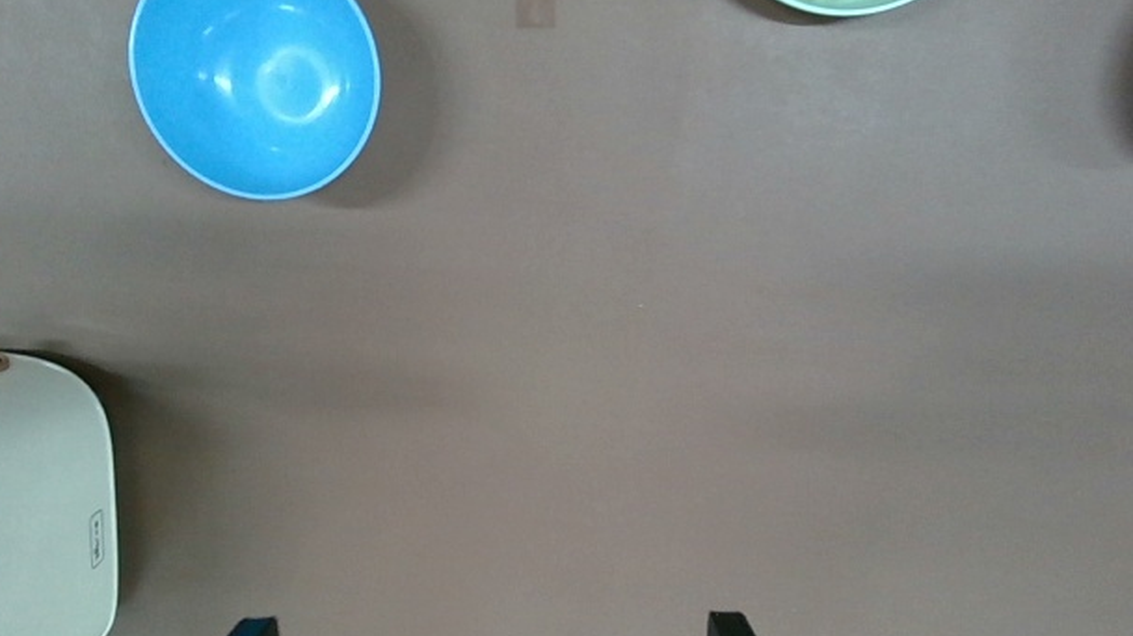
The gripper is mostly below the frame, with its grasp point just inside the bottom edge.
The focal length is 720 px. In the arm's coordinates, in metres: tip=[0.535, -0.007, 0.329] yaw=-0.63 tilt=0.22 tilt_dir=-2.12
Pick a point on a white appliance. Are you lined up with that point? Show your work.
White appliance: pixel (26, 441)
Spot straight below the gripper: (517, 295)
Gap right in the image ≈ -0.286 m
Gap up in the image ≈ -0.060 m
Image right, in the arm's axes = (cos(yaw), sin(yaw)) = (cos(-0.63), sin(-0.63)) = (0.808, -0.589)
Image up, in the arm's axes = (-sin(yaw), cos(yaw)) = (0.589, 0.808)
Move = gap right × image right + gap up × image up = -0.286 × (0.808, -0.589) + (-0.060) × (0.589, 0.808) = (-0.266, 0.120) m
Target = tip + move = (0.535, -0.007) + (-0.266, 0.120) = (0.269, 0.113) m
Length of the move = √((-0.266)² + 0.120²) = 0.292 m
Lined up (within 0.02 m)? 0.292 ≥ 0.02, so no
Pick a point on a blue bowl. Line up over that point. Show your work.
Blue bowl: pixel (253, 67)
Spot straight below the gripper: (517, 295)
Gap right in the image ≈ -0.157 m
Gap up in the image ≈ 0.147 m
Image right, in the arm's axes = (cos(yaw), sin(yaw)) = (cos(-0.63), sin(-0.63)) = (0.808, -0.589)
Image up, in the arm's axes = (-sin(yaw), cos(yaw)) = (0.589, 0.808)
Move = gap right × image right + gap up × image up = -0.157 × (0.808, -0.589) + 0.147 × (0.589, 0.808) = (-0.040, 0.211) m
Target = tip + move = (0.535, -0.007) + (-0.040, 0.211) = (0.495, 0.204) m
Length of the move = √((-0.040)² + 0.211²) = 0.215 m
Lined up before the move (within 0.02 m)? 0.215 ≥ 0.02, so no
